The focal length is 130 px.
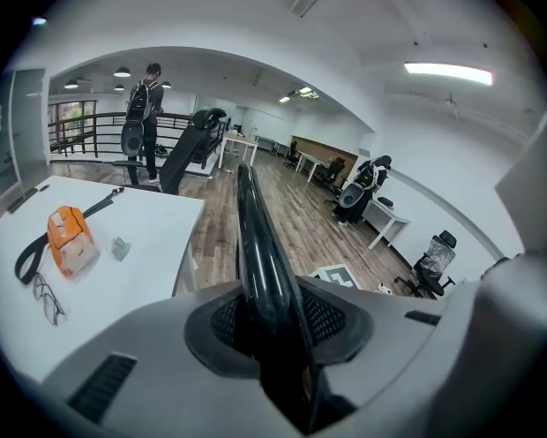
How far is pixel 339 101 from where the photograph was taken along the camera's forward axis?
1.89 meters

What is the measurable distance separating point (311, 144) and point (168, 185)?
5736mm

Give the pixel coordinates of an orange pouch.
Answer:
(66, 242)

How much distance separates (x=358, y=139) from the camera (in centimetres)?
304.4

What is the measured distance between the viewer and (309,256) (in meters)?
1.51

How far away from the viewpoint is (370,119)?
2.18 m

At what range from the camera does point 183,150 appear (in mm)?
641

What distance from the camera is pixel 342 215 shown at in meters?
2.40

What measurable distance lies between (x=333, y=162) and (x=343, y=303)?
4221mm

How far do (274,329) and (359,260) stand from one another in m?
2.14

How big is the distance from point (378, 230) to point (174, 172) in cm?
375.1

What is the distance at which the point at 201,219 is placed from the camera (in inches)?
54.70

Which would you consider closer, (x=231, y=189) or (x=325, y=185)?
(x=231, y=189)

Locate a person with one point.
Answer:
(154,94)

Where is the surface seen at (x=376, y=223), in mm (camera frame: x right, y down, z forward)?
(2494, 141, 2761)

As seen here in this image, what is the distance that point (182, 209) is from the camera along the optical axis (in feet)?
1.16

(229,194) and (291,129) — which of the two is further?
(291,129)

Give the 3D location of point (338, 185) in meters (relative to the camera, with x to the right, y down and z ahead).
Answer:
(2.037, -1.056, 3.841)

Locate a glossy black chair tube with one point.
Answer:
(255, 248)

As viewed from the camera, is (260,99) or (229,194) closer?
(229,194)
